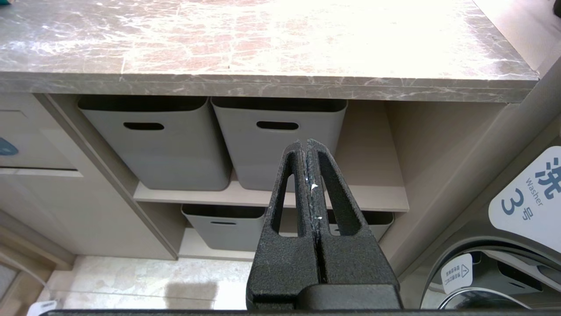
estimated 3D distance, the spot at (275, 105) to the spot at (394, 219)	540 mm
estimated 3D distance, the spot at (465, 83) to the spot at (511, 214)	187 mm
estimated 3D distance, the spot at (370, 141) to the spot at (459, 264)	447 mm
